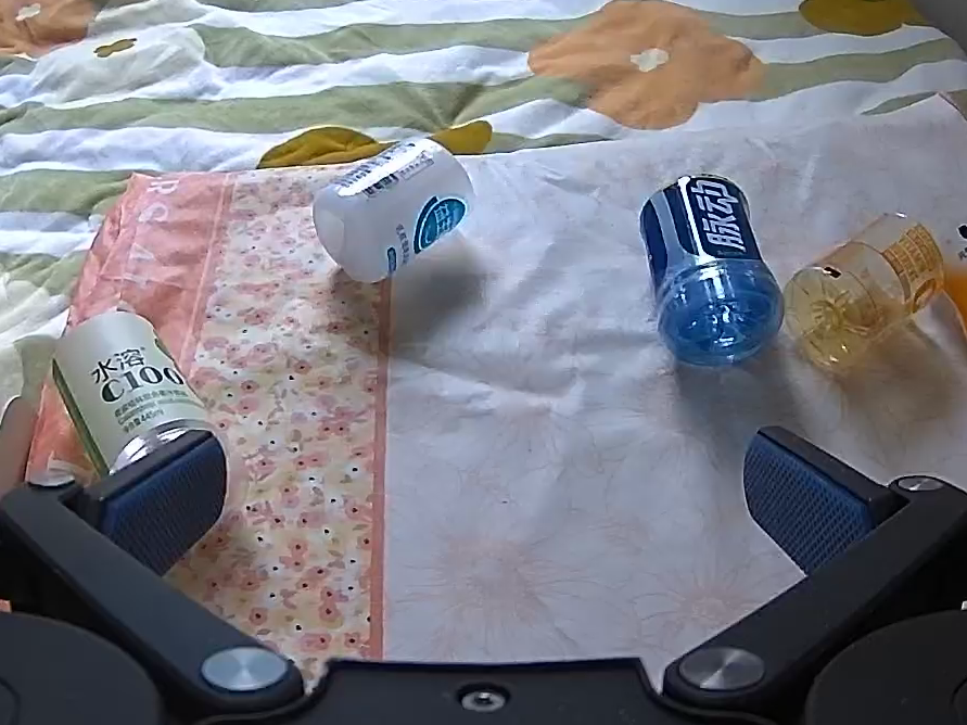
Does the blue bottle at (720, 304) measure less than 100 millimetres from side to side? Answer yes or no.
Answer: yes
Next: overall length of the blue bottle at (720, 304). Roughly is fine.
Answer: 100 millimetres
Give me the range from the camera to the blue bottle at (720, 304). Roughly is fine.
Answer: 380 millimetres
